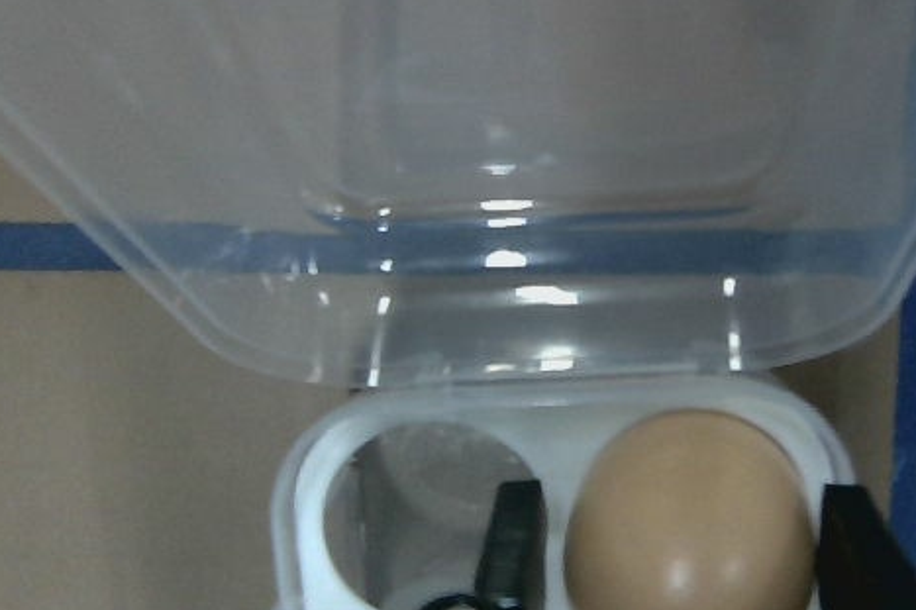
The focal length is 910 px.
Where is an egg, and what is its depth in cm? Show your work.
Position in the image: (689, 554)
Opposite edges: (565, 560), (813, 560)
Size in the image = 813 − 565 = 248 px
Physical size ≈ 3.9 cm
Depth = focal length × physical size ÷ size in the image = 910 × 3.9 ÷ 248 = 14.3 cm
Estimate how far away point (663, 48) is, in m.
0.176
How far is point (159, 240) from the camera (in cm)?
18.5
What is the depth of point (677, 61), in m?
0.177
